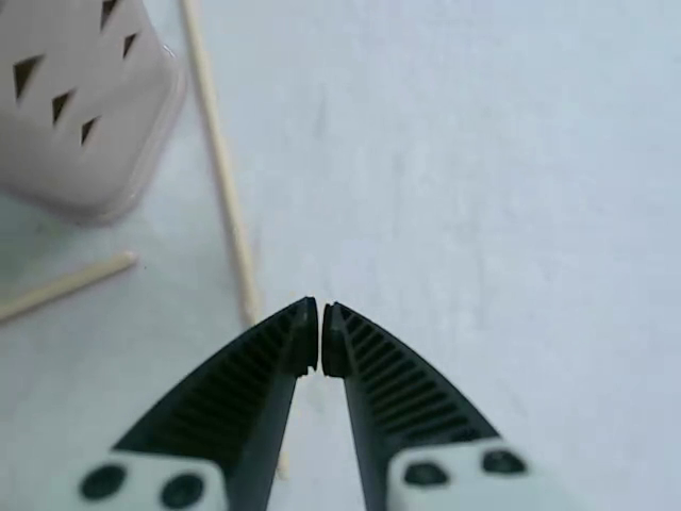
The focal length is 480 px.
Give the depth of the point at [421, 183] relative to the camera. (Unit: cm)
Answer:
19.3 centimeters
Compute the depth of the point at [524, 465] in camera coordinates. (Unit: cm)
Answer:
7.7 centimeters
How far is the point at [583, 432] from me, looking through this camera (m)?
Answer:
0.187 meters
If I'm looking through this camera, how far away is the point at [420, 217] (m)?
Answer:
0.191 meters
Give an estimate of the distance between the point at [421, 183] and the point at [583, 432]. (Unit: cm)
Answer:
11.6 centimeters
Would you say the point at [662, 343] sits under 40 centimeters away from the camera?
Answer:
yes
